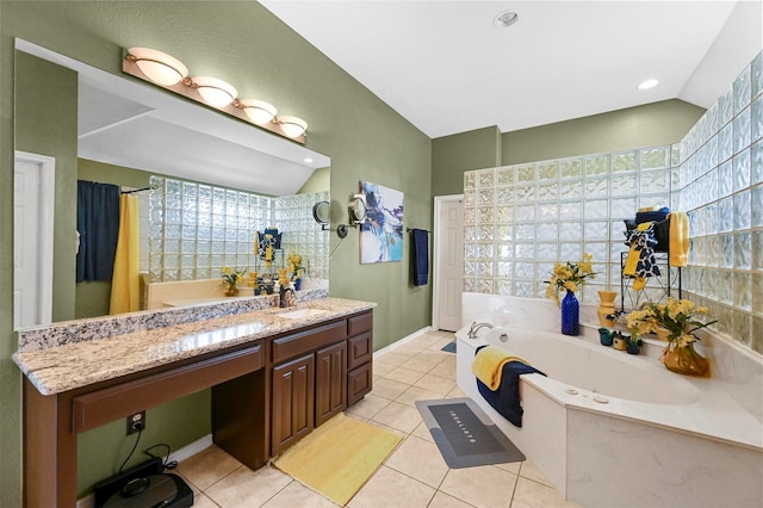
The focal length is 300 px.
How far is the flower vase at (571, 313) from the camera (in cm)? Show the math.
Edge pixels: (570, 290), (570, 335)
True size ≈ 38.6 cm
Size in the image = 335 − 290 = 45 px
Distance = focal length × true size / size in the image = 300 × 38.6 / 45 = 257.3 cm
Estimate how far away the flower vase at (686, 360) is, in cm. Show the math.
Edge pixels: (662, 357), (710, 364)
True size ≈ 28.7 cm
Size in the image = √((710 − 662)² + (364 − 357)²) = 49 px
Distance = focal length × true size / size in the image = 300 × 28.7 / 49 = 175.7 cm
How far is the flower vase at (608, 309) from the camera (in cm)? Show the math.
Edge pixels: (607, 290), (606, 327)
True size ≈ 30.8 cm
Size in the image = √((607 − 606)² + (327 − 290)²) = 37 px
Distance = focal length × true size / size in the image = 300 × 30.8 / 37 = 249.7 cm
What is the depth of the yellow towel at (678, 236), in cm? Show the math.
Edge pixels: (679, 211), (679, 267)
True size ≈ 36.1 cm
Size in the image = 267 − 211 = 56 px
Distance = focal length × true size / size in the image = 300 × 36.1 / 56 = 193.4 cm
